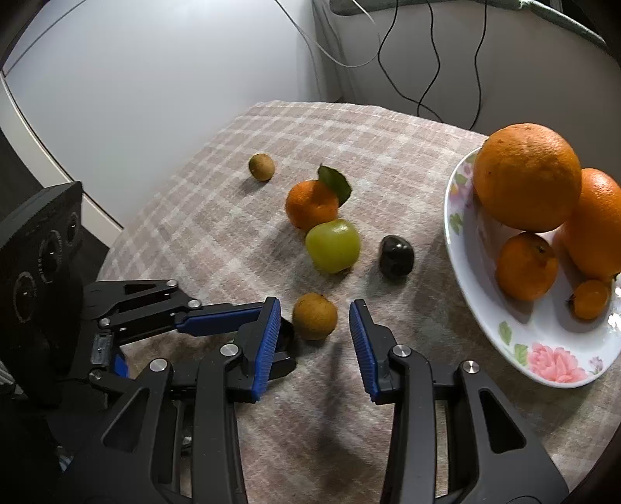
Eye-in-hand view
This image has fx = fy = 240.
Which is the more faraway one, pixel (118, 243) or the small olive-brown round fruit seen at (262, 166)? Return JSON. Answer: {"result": "pixel (118, 243)"}
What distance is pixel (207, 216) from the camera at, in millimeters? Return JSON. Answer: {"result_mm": 229}
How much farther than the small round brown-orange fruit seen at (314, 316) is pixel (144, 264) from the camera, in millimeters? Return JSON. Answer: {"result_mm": 101}
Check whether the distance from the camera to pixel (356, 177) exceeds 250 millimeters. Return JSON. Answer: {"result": false}
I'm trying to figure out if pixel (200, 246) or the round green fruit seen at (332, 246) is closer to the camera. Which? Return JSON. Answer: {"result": "round green fruit seen at (332, 246)"}
